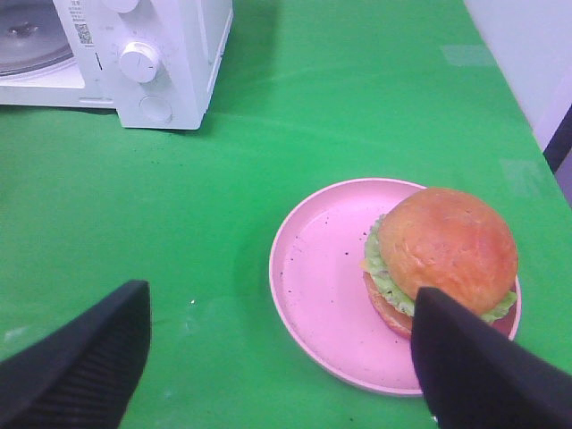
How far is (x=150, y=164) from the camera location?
19.97 inches

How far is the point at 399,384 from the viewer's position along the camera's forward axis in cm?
35.0

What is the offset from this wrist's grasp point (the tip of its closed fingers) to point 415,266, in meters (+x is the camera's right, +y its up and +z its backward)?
(0.094, -0.019, -0.208)

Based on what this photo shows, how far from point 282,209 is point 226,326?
13.6cm

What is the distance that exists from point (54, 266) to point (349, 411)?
0.294 m

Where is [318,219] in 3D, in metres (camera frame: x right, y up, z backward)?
(0.033, -0.021, -0.453)

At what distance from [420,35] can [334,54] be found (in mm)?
142

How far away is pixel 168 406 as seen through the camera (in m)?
0.344

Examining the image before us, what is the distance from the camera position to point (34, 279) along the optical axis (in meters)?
0.415

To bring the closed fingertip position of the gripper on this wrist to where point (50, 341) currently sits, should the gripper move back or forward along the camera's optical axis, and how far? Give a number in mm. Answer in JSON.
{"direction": "back", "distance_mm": 38}

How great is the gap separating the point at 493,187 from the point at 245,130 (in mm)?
288

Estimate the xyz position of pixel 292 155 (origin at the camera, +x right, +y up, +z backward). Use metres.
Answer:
(0.007, 0.049, -0.515)

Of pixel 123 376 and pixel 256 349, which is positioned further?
pixel 256 349

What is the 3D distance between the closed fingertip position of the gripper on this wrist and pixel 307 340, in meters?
0.270

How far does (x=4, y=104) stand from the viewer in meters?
0.555

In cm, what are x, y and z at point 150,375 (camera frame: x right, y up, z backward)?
(-10.8, -14.1, -35.9)

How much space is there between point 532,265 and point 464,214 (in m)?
0.137

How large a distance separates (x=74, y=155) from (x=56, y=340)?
48.4 cm

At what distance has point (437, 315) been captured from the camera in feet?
0.341

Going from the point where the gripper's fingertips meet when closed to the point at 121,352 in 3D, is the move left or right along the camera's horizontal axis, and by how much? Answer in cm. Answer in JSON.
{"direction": "left", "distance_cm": 3.5}

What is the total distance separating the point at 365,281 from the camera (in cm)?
40.9

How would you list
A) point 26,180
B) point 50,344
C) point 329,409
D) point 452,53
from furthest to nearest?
point 452,53
point 26,180
point 329,409
point 50,344

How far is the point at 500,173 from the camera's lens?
19.54 inches

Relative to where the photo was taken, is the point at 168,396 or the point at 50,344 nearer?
the point at 50,344

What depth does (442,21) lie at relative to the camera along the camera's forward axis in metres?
0.711

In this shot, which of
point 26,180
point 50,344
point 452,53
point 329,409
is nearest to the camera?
point 50,344

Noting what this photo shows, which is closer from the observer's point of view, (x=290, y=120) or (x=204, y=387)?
(x=204, y=387)
